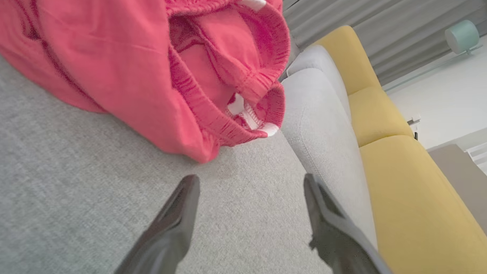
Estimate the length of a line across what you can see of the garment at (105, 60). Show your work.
True span ≈ 16.3 cm
Edge pixels: (7, 60), (287, 60)
Span in the image = 287 − 7 = 280 px
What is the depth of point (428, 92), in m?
2.545
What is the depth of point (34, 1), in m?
0.122
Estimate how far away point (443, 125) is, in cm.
192.6
